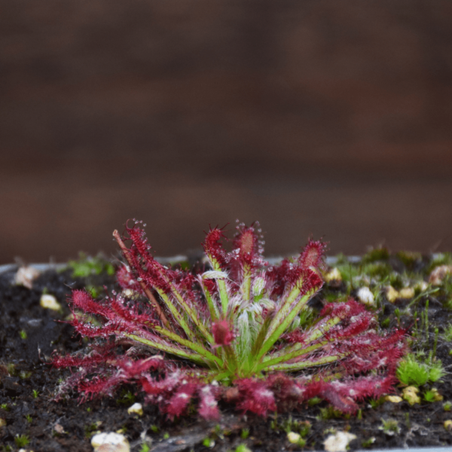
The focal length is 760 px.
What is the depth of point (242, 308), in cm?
13.8
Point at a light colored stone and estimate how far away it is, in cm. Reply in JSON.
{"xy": [110, 442], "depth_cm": 12.4}
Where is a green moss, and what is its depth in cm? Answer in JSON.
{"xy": [419, 371], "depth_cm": 13.4}
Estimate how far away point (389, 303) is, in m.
0.162
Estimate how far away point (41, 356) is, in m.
0.157
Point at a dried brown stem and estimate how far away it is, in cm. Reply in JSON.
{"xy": [142, 282], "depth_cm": 14.1}
